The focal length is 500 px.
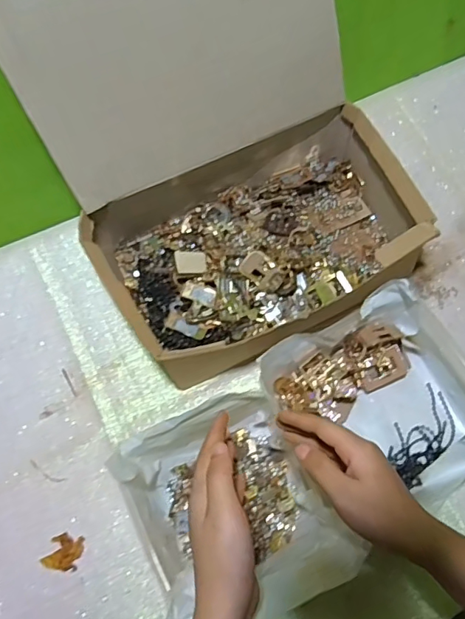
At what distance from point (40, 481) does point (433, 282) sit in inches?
19.42

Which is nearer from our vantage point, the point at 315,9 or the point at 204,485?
the point at 204,485

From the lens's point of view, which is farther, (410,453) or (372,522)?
(410,453)

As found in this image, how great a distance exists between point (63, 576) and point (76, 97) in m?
0.453

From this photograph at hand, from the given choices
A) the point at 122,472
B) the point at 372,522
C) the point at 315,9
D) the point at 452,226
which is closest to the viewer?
the point at 372,522

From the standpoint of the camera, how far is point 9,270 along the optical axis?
2.120 feet

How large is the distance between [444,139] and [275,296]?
0.349 meters

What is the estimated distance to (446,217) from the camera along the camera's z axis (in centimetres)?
62.2

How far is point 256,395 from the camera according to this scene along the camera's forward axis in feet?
1.579

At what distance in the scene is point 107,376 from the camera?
58.9 centimetres

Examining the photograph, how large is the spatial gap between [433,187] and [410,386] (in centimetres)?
27.6

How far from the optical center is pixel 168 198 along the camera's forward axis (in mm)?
619

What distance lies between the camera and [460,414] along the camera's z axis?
0.515 meters

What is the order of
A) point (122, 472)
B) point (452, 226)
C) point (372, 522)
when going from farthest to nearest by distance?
point (452, 226), point (122, 472), point (372, 522)

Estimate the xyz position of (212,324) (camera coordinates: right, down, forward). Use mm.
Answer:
(-17, 16, 542)

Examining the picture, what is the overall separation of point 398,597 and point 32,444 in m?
0.408

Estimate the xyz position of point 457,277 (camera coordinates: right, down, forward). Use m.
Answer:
(0.277, -0.039, 0.584)

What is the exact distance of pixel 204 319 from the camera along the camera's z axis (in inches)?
21.38

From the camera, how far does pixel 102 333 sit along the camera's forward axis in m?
0.610

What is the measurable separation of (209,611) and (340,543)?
0.143m

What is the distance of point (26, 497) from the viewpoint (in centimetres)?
54.1

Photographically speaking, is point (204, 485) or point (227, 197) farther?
point (227, 197)

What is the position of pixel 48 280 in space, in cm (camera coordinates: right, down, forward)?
(-21.4, -3.3, 63.7)
